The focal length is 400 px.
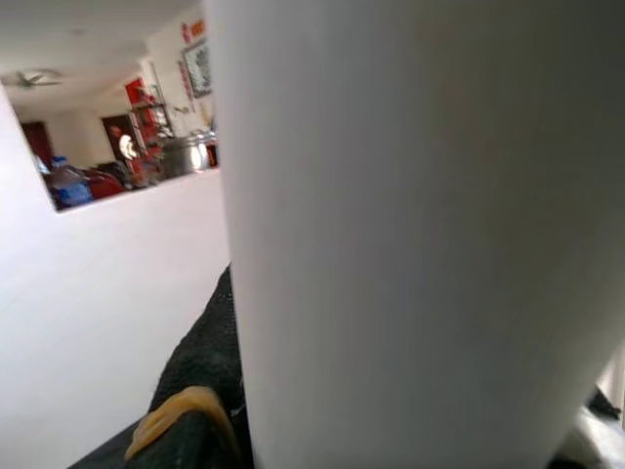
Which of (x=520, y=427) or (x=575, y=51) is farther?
(x=520, y=427)

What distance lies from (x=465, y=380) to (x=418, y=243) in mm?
21

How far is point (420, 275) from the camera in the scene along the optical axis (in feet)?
0.144

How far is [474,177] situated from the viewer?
0.039 metres

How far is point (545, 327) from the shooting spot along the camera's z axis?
0.046m

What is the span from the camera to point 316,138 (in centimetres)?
4.2

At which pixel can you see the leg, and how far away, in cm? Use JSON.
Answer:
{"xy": [410, 234], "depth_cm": 4.3}

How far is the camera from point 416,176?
40mm

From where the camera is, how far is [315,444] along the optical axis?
0.198 feet

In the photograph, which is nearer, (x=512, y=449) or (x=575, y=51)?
(x=575, y=51)

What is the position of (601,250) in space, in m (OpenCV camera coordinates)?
(0.030, 0.002, 0.040)

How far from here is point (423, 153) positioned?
0.039 meters

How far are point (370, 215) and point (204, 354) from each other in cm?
4.3

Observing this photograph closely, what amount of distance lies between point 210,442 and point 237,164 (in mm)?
41

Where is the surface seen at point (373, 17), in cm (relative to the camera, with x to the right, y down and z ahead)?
(0.6, -2.0, 3.7)

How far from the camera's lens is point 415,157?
0.130ft
